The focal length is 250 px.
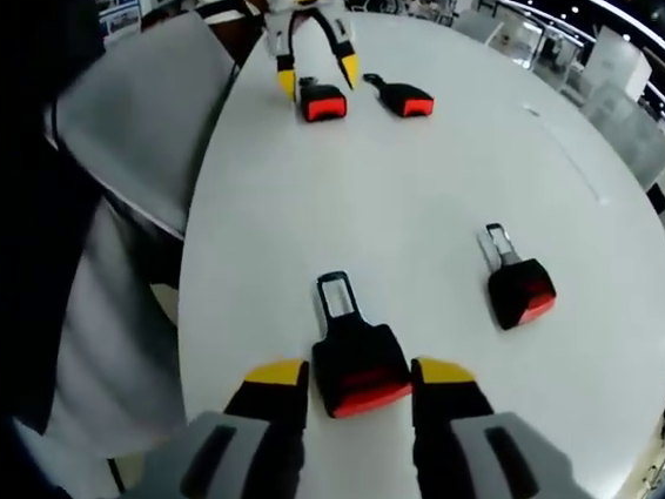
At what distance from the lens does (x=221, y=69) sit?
350mm

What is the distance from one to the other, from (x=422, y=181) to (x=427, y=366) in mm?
180

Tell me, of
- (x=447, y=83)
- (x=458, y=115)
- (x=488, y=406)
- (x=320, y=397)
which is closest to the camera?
(x=488, y=406)

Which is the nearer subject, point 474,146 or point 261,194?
point 261,194

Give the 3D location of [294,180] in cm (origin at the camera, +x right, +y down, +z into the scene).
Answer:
(-3.5, -6.3, 22.1)

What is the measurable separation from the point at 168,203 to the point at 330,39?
10.23 inches

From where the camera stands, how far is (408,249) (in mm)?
184

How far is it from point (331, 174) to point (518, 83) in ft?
2.516

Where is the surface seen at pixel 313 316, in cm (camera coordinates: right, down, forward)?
(-1.3, 4.4, 16.0)

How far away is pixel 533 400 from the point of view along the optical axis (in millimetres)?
118

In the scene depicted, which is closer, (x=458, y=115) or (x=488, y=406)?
(x=488, y=406)

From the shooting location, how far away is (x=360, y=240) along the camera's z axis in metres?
0.188

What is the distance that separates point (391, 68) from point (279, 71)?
0.273 metres

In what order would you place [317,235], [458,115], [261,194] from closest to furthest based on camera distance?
[317,235] < [261,194] < [458,115]

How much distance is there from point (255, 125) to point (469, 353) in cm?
32.4

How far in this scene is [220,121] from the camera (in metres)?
0.284

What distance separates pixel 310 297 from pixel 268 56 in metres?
0.568

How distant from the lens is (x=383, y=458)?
0.367ft

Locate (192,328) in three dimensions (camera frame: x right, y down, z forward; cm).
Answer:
(-10.3, 5.6, 15.4)

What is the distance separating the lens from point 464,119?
0.293 meters

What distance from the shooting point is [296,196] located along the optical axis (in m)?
0.211

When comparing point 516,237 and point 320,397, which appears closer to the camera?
point 320,397

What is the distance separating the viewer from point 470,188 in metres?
0.219
